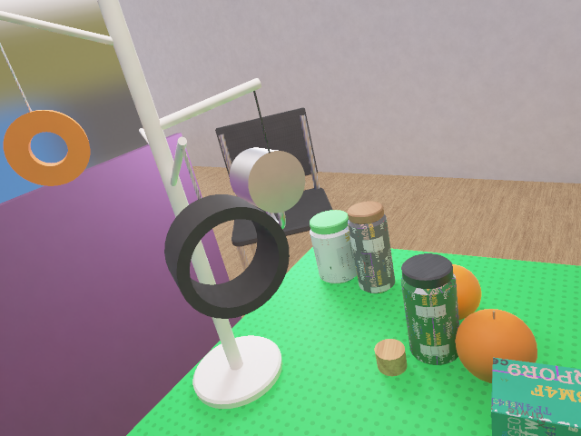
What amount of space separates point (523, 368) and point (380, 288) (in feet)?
0.92

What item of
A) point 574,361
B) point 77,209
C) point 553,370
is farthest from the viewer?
point 77,209

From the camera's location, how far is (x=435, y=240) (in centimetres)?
221.5

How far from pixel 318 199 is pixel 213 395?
1.40m

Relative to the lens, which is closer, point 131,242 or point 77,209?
point 77,209

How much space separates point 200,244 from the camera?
0.49 meters

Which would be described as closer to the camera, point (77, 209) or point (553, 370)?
point (553, 370)

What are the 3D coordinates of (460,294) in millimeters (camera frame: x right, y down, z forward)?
(223, 100, 537)

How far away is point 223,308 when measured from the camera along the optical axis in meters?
0.34

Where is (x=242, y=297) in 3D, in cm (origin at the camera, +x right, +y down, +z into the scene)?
(-4.1, 6.9, 35.6)

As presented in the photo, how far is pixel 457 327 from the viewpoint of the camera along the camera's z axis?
1.616 feet

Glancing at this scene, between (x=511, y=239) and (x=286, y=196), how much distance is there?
6.226 feet

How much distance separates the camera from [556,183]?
2501mm

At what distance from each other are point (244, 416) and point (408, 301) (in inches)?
9.64

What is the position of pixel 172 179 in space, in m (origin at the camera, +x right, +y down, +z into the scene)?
(-0.123, -0.040, 0.430)

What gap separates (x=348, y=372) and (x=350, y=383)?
0.02 metres

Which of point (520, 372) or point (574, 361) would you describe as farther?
point (574, 361)

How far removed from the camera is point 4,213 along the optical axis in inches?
26.94

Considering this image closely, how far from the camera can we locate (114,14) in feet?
1.28

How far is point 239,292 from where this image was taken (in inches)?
14.38

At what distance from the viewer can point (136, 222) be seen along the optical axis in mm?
891

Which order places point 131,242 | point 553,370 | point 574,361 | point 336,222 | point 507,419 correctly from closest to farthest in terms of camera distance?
point 507,419 → point 553,370 → point 574,361 → point 336,222 → point 131,242

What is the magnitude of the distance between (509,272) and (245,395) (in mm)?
445
